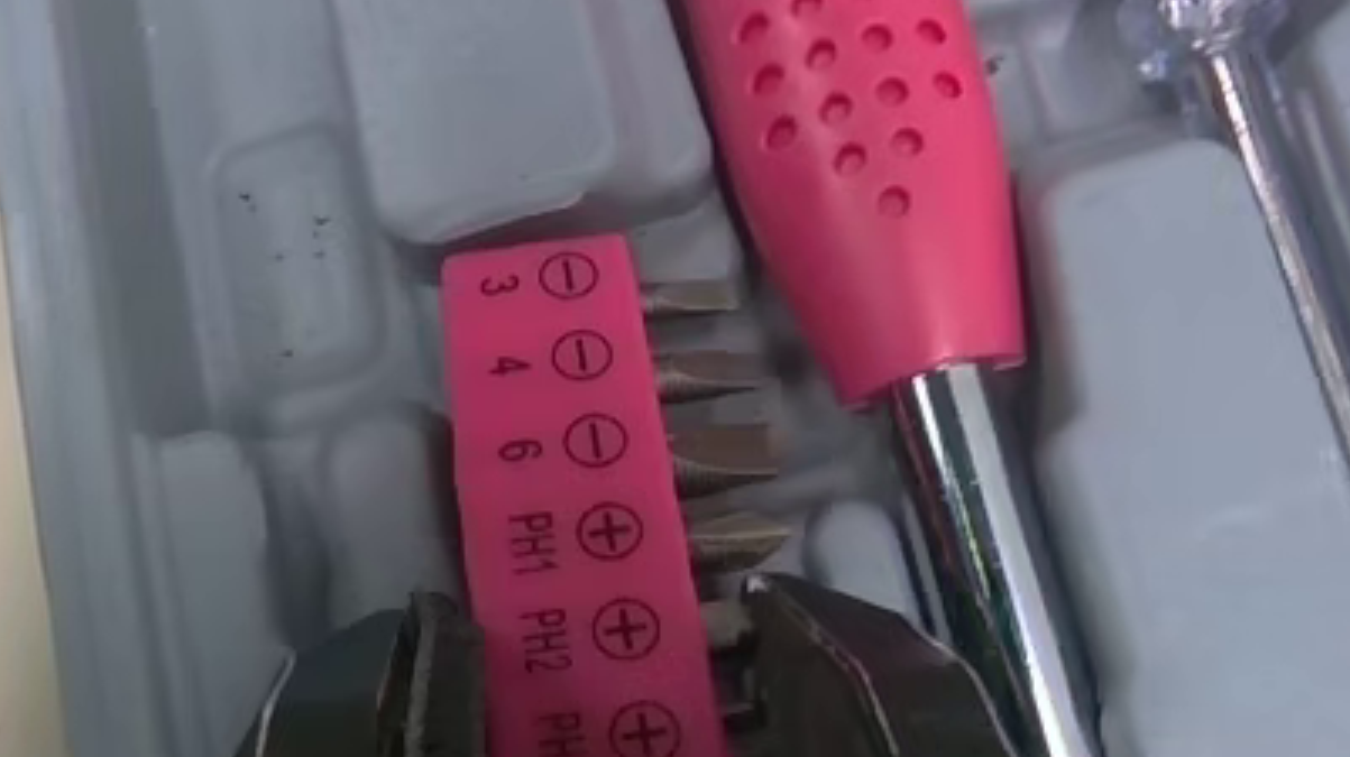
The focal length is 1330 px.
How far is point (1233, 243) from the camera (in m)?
0.101
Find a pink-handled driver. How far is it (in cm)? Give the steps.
Pixel: (836, 18)
Endpoints: (778, 282), (1010, 224)
Size in the image = sqrt((1010 - 778)^2 + (282 - 224)^2) = 239 px
Real size: about 1.8 cm
Depth = focal length * real size / size in the image = 1330 * 1.8 / 239 = 10.0 cm
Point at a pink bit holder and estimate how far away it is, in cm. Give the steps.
Pixel: (567, 519)
Endpoints: (462, 559), (684, 522)
Size in the image = sqrt((684 - 462)^2 + (559 - 522)^2) = 225 px
Real size: about 1.7 cm
Depth = focal length * real size / size in the image = 1330 * 1.7 / 225 = 10.0 cm
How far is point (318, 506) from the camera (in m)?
0.113
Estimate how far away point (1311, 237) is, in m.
0.101
